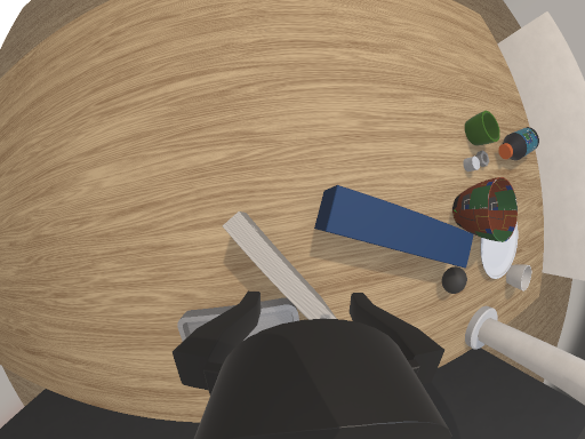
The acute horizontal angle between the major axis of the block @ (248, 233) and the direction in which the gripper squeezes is 48 degrees.
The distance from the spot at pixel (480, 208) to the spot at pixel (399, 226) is 13.2 cm.
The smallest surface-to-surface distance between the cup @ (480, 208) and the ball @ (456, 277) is 5.6 cm.
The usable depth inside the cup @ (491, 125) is 4.4 cm.
